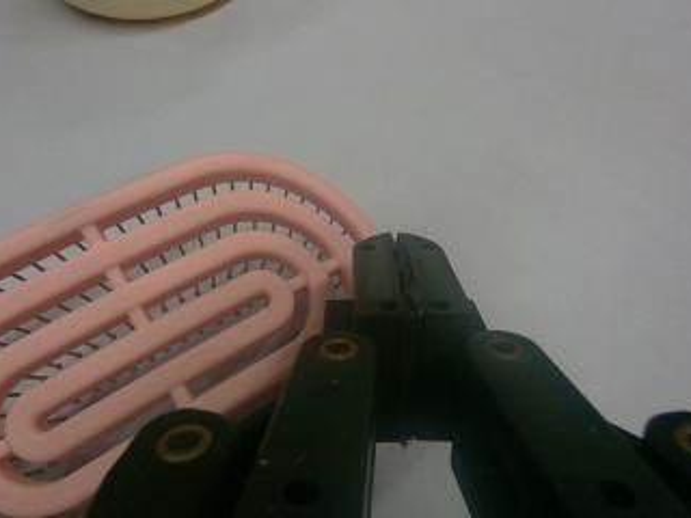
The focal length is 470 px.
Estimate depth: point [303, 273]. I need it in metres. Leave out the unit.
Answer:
0.106
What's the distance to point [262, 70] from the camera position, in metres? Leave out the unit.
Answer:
0.198
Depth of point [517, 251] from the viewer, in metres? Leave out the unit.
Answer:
0.153
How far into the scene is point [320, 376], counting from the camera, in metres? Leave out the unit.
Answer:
0.066
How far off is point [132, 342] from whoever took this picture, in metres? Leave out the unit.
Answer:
0.091
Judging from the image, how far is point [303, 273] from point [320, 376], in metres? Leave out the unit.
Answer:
0.043
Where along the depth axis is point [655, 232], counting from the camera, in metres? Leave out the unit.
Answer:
0.157
